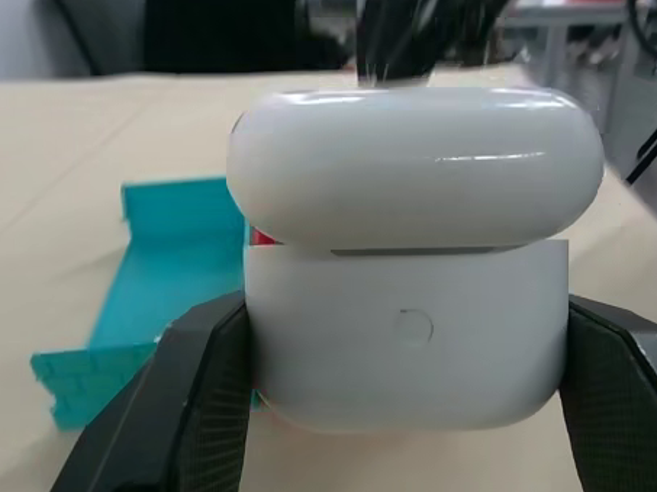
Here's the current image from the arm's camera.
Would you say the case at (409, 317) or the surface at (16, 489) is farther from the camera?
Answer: In this photo, of the case at (409, 317) and the surface at (16, 489), the more distant one is the surface at (16, 489).
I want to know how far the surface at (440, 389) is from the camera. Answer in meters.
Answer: The surface at (440, 389) has a depth from the camera of 0.083 m.
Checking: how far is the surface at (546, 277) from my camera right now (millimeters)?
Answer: From the viewpoint of this photo, the surface at (546, 277) is 83 mm away.
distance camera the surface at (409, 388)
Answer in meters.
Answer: Along the camera's viewing axis, the surface at (409, 388) is 0.084 m out.
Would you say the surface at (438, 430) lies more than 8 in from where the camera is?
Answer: no
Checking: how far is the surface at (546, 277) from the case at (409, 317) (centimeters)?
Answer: The Euclidean distance from the surface at (546, 277) to the case at (409, 317) measures 2.1 cm.
